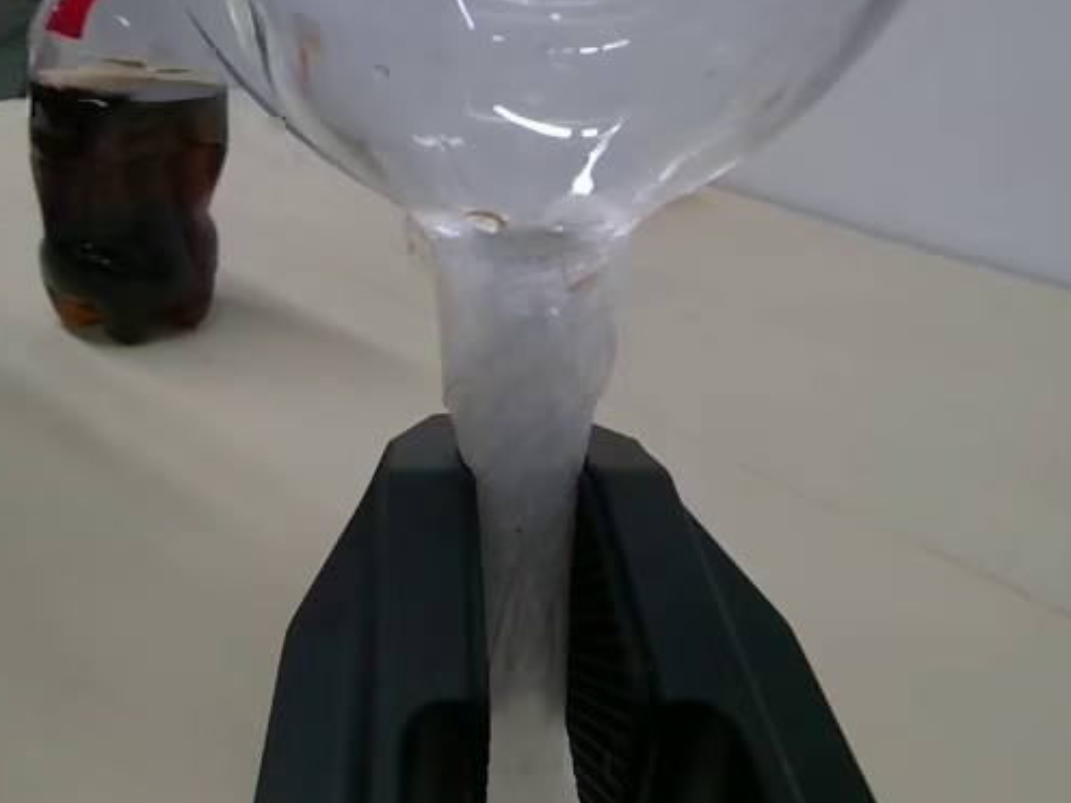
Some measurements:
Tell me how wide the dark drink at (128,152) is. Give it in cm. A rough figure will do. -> I'd put it at 6 cm.
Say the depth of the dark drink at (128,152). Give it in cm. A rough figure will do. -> Maybe 29 cm.
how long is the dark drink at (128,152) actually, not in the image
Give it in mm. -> Around 97 mm long.
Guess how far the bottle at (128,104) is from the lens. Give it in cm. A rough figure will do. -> 28 cm or so.
